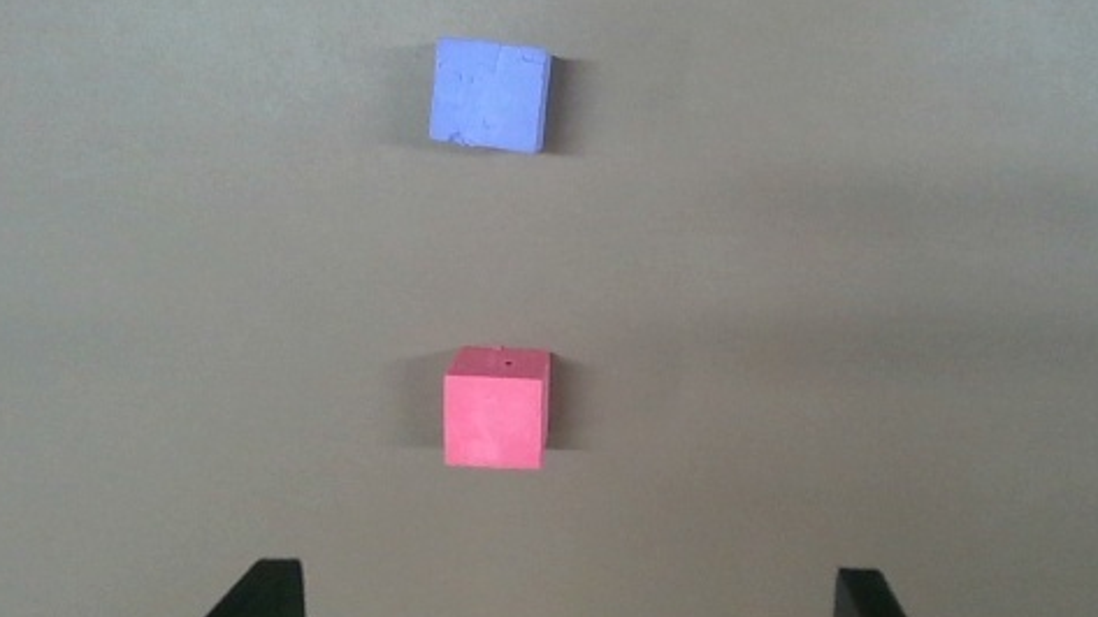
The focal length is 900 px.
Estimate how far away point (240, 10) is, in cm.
55.3
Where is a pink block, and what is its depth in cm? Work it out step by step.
Location: (493, 383)
Opposite edges: (493, 468), (499, 349)
Span in pixels = √((499 − 493)² + (468 − 349)²) = 119 px
Physical span ≈ 7.6 cm
Distance = focal length × physical span ÷ span in pixels = 900 × 7.6 ÷ 119 = 57.5 cm
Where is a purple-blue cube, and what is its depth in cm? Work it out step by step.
Location: (488, 84)
Opposite edges: (435, 89), (546, 100)
Span in pixels = √((546 − 435)² + (100 − 89)²) = 112 px
Physical span ≈ 6.3 cm
Distance = focal length × physical span ÷ span in pixels = 900 × 6.3 ÷ 112 = 50.6 cm
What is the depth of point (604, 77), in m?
0.566
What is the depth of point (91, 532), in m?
0.623
